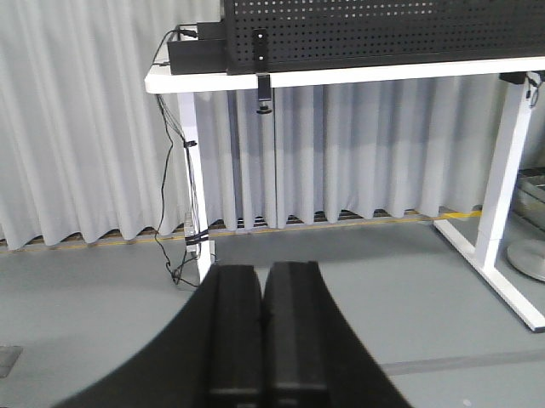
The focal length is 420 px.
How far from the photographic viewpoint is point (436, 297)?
1496 mm

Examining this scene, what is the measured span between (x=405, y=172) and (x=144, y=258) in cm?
119.0

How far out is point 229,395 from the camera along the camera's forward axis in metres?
0.07

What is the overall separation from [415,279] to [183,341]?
1.65m

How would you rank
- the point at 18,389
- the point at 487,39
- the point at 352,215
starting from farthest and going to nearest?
the point at 352,215
the point at 18,389
the point at 487,39

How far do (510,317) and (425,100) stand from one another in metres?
0.88

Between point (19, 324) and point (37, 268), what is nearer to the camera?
point (19, 324)

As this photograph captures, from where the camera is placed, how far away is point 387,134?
1824 millimetres

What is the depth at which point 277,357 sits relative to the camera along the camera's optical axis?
0.08 meters

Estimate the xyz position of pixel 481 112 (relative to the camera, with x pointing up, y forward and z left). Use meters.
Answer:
(0.309, 1.785, -0.923)

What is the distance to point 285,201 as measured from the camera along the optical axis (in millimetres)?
1870

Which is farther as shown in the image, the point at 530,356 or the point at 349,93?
the point at 349,93

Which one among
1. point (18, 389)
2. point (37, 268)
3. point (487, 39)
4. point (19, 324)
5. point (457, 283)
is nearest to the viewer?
point (487, 39)

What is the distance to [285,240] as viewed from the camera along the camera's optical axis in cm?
184.6

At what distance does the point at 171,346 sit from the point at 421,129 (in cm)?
189.3

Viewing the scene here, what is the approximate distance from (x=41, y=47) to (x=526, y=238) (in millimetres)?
2077

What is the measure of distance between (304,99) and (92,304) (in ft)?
3.60

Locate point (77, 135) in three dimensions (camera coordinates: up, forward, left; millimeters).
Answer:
(198, 1668, 736)

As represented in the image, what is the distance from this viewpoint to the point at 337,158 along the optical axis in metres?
1.79

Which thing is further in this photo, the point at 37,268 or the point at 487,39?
the point at 37,268

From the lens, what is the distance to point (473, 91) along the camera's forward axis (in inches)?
69.26

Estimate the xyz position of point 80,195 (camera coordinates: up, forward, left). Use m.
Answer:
(-0.043, 1.748, 0.758)

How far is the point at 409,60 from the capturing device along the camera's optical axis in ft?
3.19
